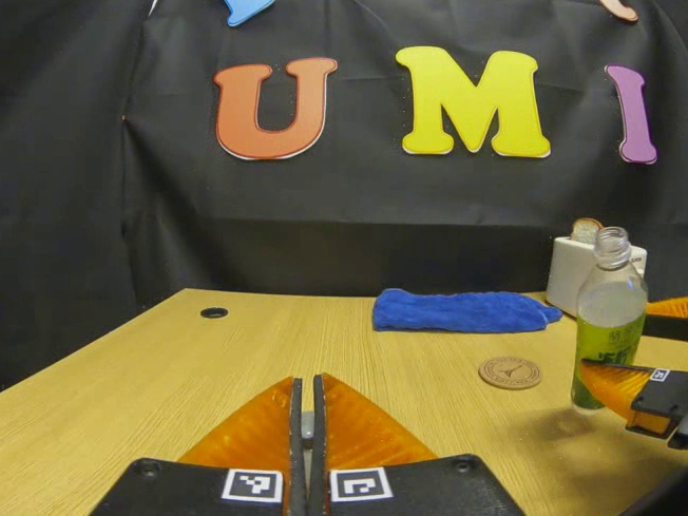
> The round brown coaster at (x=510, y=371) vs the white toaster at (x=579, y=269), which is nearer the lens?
That would be the round brown coaster.
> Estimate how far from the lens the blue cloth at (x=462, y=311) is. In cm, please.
The camera is 56.7 centimeters from the blue cloth at (x=462, y=311).
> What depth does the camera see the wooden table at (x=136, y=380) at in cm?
33.2 centimeters.
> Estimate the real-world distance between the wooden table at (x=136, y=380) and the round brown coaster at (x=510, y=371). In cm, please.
Around 47.0 centimeters.
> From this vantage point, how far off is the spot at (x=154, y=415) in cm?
Estimated at 27.3 centimeters.
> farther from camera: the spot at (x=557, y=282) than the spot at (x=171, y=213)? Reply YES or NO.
NO.
